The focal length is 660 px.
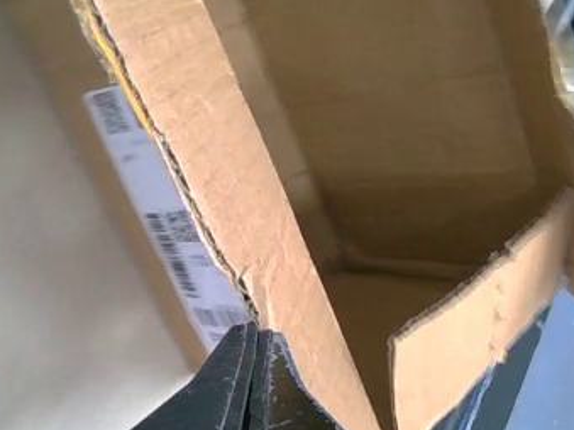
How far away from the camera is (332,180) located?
31.7 cm

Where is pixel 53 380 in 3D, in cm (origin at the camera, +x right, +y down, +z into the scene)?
(-10.0, 7.1, 28.0)

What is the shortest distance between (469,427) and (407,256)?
23.1 cm

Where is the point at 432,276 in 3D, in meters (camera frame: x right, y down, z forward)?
(0.064, 0.027, 0.291)

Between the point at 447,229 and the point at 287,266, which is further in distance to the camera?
the point at 447,229

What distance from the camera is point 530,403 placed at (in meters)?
0.54

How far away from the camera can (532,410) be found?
0.54 metres

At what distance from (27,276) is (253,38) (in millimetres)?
143

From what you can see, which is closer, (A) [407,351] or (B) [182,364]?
(A) [407,351]

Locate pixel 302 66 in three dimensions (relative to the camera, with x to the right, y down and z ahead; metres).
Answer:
(0.007, -0.066, 0.296)

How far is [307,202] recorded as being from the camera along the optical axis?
1.059ft

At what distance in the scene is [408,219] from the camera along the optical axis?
0.984ft

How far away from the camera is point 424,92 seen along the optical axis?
0.27 metres

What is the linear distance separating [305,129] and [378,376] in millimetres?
143

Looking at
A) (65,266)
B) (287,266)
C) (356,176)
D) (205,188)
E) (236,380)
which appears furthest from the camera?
(356,176)

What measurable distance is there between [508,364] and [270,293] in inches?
16.35

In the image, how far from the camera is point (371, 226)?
1.032ft

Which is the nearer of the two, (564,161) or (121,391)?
(564,161)

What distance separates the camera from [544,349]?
553 millimetres

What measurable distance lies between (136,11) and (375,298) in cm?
18.7

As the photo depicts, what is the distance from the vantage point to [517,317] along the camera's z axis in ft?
0.83

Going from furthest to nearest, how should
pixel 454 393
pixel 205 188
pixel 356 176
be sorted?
pixel 356 176
pixel 454 393
pixel 205 188

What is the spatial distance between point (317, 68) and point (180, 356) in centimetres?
15.1
